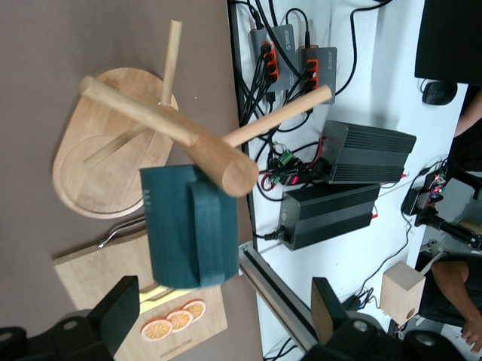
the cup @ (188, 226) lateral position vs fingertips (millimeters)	left by 29
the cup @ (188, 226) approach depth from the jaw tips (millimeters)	48
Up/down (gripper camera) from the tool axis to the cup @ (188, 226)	up
